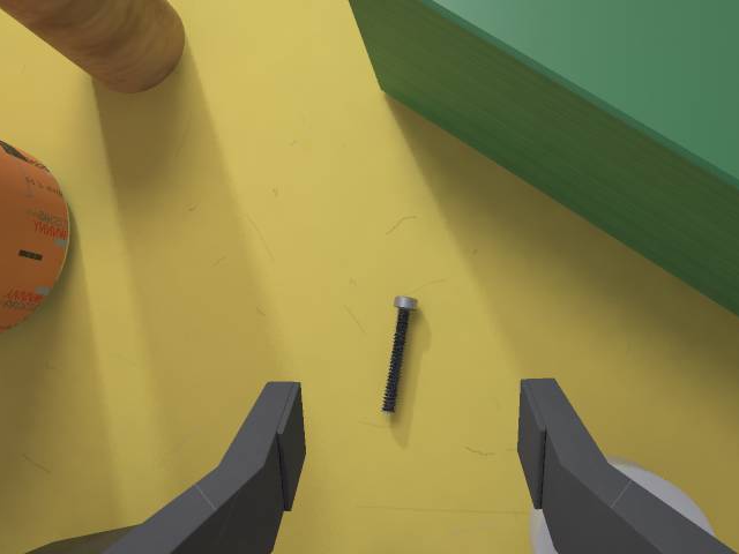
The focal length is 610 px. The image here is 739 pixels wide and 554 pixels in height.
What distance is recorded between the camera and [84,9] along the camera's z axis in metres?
0.187

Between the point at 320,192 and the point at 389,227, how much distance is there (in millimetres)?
28

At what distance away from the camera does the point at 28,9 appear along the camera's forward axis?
18.1 centimetres

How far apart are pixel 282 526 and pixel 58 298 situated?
0.380 ft

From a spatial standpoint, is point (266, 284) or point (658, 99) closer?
point (658, 99)

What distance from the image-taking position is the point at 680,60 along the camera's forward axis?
123 millimetres

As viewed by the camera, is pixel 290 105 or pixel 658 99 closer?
pixel 658 99

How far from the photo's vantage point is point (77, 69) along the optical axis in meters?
0.240

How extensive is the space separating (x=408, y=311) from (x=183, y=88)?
0.120 m

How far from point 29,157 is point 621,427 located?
223 millimetres

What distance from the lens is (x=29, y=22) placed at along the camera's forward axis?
0.617 feet

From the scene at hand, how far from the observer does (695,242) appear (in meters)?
0.155

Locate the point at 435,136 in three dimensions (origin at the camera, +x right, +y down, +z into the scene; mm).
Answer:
(23, -49, 210)

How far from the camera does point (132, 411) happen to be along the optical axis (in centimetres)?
21.5

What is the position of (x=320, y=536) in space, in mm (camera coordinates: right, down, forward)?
(-16, 84, 198)

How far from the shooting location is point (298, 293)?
0.692ft
